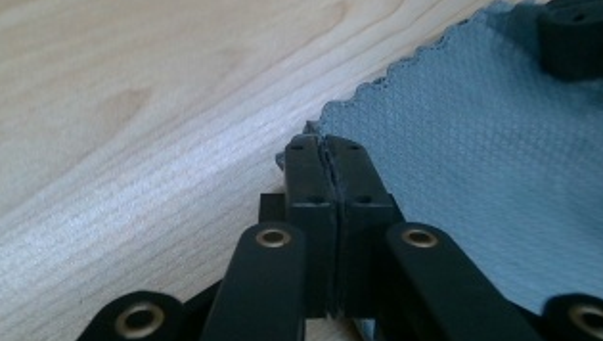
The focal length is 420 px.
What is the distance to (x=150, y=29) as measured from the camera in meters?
0.138

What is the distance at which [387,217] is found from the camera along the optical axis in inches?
3.11

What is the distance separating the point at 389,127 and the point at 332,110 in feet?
0.060

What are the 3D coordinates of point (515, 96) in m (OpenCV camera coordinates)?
(0.071, -0.025, 0.141)

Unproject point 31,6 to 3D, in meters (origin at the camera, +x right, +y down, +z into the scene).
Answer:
(-0.092, -0.056, 0.133)

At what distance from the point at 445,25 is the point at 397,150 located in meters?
0.074

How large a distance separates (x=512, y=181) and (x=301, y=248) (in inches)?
3.40

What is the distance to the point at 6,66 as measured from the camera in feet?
0.405

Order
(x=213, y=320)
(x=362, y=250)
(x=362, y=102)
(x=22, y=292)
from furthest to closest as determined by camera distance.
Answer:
(x=362, y=102) → (x=22, y=292) → (x=362, y=250) → (x=213, y=320)

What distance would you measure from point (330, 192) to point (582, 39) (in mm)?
109

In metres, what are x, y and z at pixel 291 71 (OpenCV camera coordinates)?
(-0.003, -0.034, 0.143)

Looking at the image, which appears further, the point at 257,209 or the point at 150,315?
the point at 257,209

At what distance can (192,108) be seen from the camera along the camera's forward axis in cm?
13.1

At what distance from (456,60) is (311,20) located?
0.054 m

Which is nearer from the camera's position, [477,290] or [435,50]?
[477,290]

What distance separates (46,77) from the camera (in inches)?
4.90

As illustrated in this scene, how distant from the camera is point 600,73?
14.3 cm

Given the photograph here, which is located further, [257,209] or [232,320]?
[257,209]

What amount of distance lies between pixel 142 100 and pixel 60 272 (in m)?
0.055

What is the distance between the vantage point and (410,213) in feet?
0.388

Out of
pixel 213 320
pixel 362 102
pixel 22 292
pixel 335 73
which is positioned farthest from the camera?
pixel 335 73

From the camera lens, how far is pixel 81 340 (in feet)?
0.180

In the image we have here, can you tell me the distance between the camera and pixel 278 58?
0.473 ft
